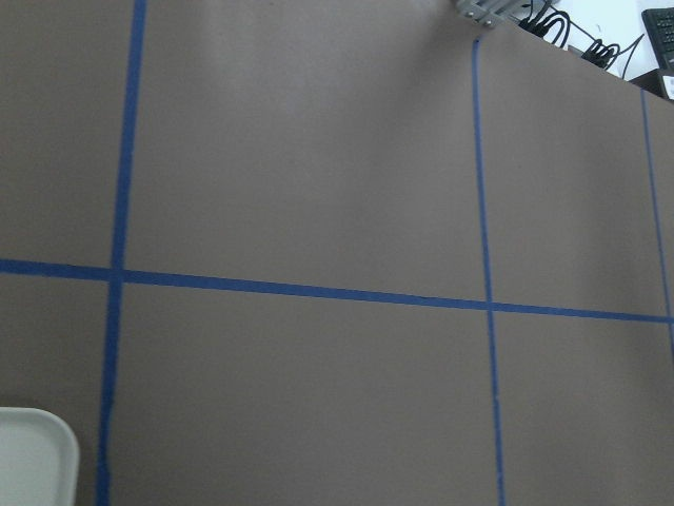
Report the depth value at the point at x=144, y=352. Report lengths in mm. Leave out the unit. 380
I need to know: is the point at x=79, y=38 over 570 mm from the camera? no
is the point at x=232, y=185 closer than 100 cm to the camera yes
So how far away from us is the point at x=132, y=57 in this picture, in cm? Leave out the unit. 41.1
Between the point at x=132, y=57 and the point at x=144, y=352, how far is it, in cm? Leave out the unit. 24.5
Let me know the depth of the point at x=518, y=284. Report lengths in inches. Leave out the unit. 23.7
